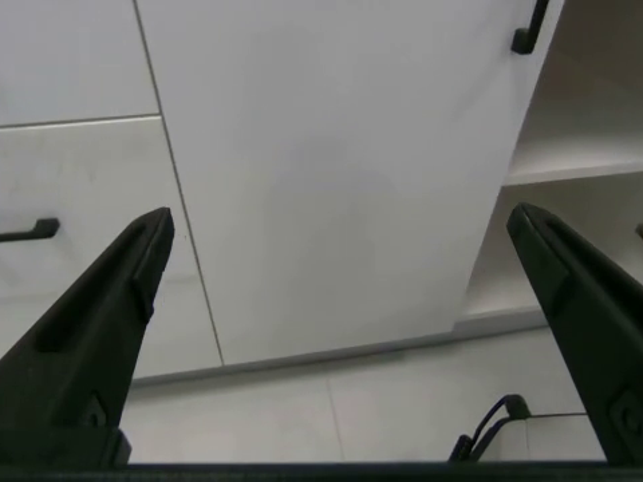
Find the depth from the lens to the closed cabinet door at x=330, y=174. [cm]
Looks like 50.8 cm.
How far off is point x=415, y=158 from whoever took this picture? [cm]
Looks like 51.5 cm.
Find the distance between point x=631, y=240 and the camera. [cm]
Estimated at 81.6 cm.
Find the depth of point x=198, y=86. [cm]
Point x=198, y=86 sits about 41.8 cm away.
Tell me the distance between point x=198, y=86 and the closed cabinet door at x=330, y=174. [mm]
Just about 170 mm.
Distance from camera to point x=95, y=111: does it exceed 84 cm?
no
